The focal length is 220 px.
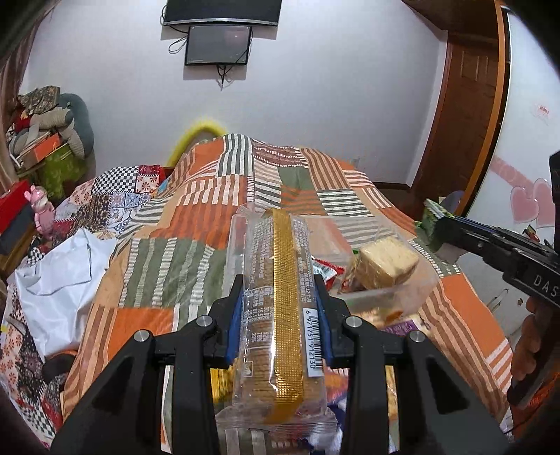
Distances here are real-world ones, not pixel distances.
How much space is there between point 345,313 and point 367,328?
1.5cm

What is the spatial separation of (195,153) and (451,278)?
824 millimetres

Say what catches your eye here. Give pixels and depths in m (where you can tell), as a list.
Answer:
- clear cracker pack [280, 314]
- quilt [168, 217]: 0.432 m

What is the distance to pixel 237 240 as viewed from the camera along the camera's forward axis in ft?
0.877

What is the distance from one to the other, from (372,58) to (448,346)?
1.877m

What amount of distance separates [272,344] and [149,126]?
156.5 cm

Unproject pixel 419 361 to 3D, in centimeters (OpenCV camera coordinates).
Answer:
(4.7, 4.5, 5.0)

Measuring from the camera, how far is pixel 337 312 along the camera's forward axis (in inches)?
3.34

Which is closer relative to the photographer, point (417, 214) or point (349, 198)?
point (349, 198)

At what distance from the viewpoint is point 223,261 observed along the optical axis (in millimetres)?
306

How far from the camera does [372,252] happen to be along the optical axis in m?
0.230

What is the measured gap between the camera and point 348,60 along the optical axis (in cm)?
119.9

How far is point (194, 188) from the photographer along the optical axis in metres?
0.519

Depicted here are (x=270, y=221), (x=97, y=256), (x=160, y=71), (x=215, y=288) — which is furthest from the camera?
(x=160, y=71)

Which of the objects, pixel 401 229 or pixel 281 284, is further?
pixel 401 229

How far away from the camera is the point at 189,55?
0.891m

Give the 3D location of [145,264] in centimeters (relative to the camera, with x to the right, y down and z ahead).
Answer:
(-20.5, 5.8, 27.6)

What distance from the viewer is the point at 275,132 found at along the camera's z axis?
1466 mm
